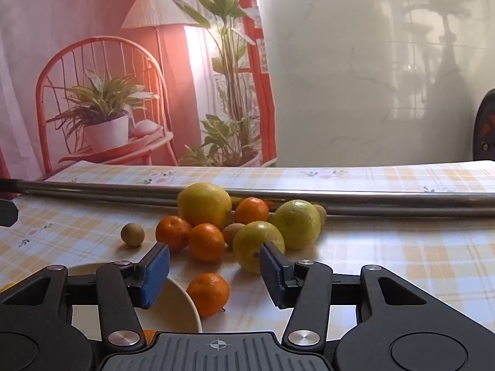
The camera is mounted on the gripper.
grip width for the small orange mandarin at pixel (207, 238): 3 cm
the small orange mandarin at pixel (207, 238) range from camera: 28 cm
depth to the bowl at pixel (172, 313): 22 cm
